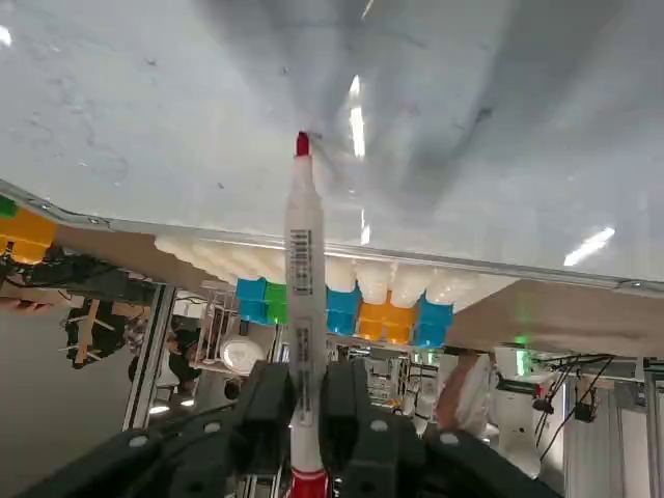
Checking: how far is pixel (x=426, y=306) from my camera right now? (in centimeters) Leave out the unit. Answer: 39.2
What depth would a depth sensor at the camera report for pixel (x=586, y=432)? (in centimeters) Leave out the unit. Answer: 471.1
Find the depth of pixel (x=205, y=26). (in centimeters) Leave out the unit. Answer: 10.1
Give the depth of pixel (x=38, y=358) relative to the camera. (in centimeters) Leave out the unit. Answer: 342.8
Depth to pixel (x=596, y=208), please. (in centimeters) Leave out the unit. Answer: 16.6
